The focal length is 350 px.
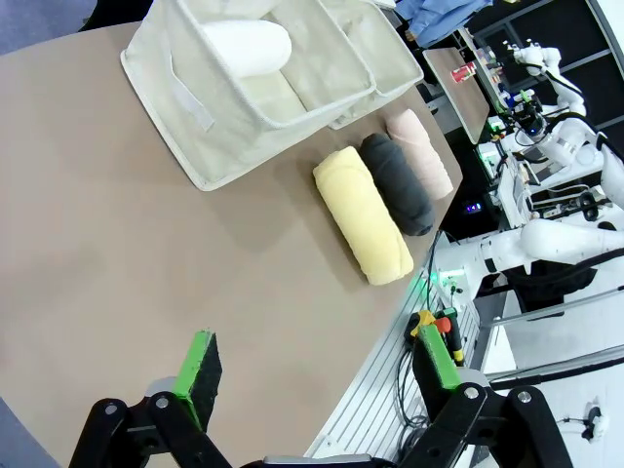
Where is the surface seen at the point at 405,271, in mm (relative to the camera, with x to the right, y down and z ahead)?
(144, 48, 528)

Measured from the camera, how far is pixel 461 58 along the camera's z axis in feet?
8.066

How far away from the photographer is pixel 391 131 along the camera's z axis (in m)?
0.757

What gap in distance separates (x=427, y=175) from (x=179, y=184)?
565 millimetres

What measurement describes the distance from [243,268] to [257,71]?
28.0 cm

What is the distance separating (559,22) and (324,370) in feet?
15.316

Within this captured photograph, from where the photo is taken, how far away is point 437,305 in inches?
38.56

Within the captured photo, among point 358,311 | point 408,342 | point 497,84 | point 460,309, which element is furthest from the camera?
point 497,84

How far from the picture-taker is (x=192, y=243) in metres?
0.373

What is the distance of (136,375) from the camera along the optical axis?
0.949 feet

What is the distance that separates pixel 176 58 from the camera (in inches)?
12.24

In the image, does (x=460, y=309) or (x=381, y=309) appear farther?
(x=460, y=309)

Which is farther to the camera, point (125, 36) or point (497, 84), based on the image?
point (497, 84)

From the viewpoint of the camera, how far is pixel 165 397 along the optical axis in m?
0.093

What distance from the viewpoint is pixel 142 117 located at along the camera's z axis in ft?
1.197

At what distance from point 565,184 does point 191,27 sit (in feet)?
17.047

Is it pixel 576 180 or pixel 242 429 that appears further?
pixel 576 180

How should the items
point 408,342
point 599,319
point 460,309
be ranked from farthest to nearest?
point 599,319 > point 460,309 > point 408,342

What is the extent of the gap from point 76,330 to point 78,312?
1.6cm

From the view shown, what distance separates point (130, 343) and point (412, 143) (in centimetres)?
66.9

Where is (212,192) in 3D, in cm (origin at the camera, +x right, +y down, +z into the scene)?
(-11.8, -5.7, 40.7)

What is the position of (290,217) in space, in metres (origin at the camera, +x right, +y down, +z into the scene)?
(-0.029, -0.031, 0.483)

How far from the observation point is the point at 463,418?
8.0 centimetres
